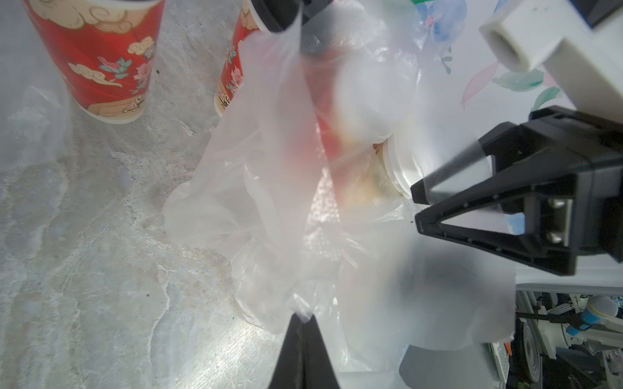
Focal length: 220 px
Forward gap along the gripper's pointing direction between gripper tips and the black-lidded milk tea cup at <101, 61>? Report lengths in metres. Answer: 0.118 m along the approach axis.
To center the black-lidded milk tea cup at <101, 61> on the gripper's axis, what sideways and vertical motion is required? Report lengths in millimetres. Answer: Shift 147 mm to the left and 100 mm up.
